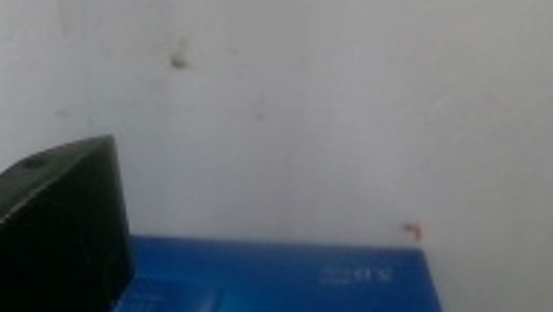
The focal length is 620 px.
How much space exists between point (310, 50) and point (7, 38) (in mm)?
131

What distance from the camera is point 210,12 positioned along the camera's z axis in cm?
27.7

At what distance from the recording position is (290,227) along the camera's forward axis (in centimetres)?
30.6

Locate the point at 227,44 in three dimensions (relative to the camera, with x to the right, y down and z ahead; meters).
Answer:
(-0.020, -0.050, 0.280)

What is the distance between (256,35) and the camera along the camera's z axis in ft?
0.913

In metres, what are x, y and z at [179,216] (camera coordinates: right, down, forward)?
(-0.045, 0.029, 0.309)

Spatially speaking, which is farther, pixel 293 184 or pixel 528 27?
pixel 293 184

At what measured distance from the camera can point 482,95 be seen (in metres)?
0.279

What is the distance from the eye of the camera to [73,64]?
0.947ft

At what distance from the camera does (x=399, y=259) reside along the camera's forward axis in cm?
29.3

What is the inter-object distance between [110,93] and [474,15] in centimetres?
16.7

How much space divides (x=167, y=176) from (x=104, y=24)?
0.241 ft

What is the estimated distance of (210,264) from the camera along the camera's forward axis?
0.287m

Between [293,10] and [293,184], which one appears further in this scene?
[293,184]

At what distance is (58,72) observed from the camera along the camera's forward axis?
0.953 ft

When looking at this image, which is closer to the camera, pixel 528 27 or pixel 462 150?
pixel 528 27

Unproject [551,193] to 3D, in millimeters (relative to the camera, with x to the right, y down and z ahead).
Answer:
(136, 19, 292)

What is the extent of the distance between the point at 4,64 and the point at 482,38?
0.212 meters

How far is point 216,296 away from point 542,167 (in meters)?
0.163

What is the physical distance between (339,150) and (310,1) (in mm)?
70

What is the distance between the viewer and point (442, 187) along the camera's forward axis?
0.295m
